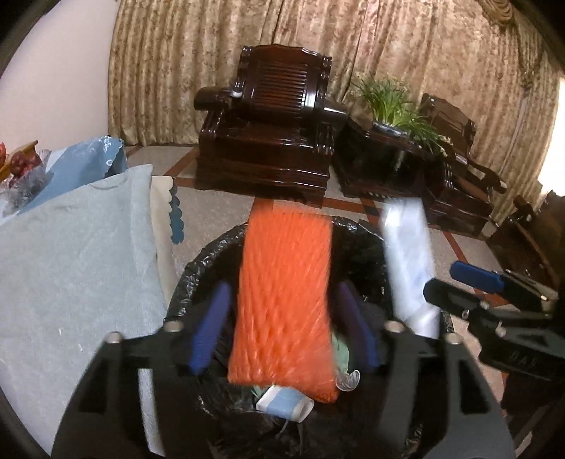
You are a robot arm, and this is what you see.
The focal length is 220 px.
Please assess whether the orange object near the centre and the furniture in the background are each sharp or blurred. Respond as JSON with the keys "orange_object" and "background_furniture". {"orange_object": "blurred", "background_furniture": "sharp"}
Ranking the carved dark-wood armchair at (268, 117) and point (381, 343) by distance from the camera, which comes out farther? the carved dark-wood armchair at (268, 117)
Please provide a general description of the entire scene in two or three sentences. The photo shows an indoor room with dark wooden armchairs, a green potted plant and patterned beige curtains in the background. In the foreground, black gripper parts are positioned over a container lined with a black bag, with a blurred orange object near the centre. A surface covered with a light grey cloth is on the left.
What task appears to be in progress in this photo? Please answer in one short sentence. The gripper appears to be dropping an item into, or picking one out of, a bin lined with a black bag.
